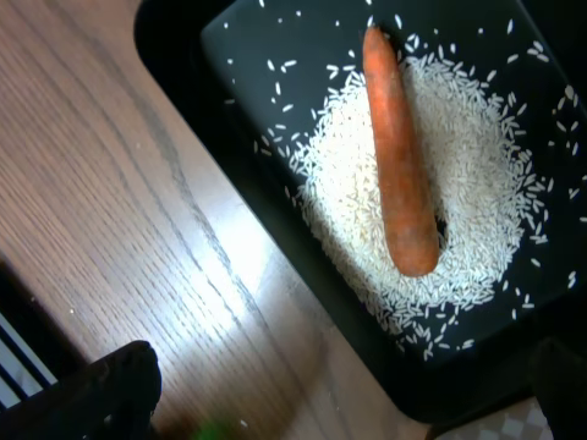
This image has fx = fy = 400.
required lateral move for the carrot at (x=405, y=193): right
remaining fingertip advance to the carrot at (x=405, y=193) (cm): 12.4
